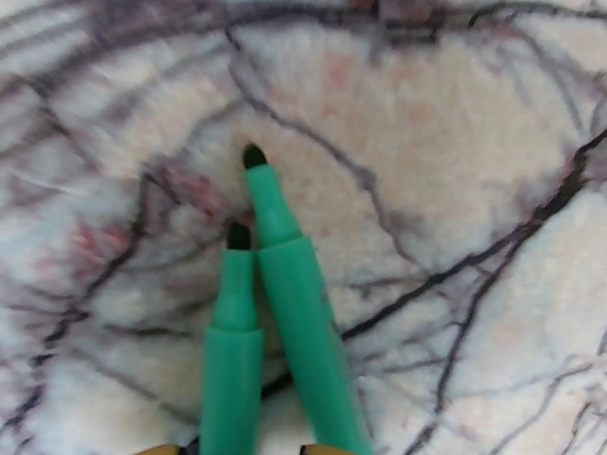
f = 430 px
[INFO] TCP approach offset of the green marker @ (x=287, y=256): 0.03 m
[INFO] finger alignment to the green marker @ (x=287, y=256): right: 0.01 m and up: 0.03 m
